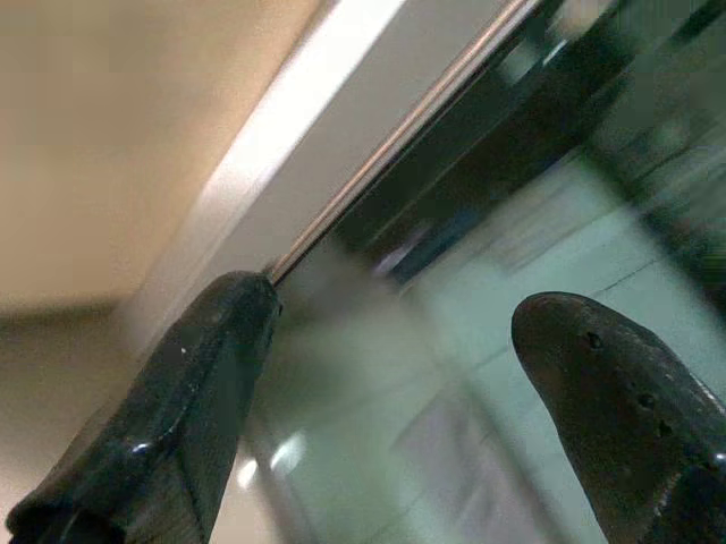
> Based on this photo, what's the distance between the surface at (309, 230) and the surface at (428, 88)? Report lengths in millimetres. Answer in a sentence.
The surface at (428, 88) lies at a distance from the surface at (309, 230) of about 321 mm.
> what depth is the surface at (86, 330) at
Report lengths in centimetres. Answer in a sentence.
In this image, the depth of the surface at (86, 330) is roughly 82.4 cm.
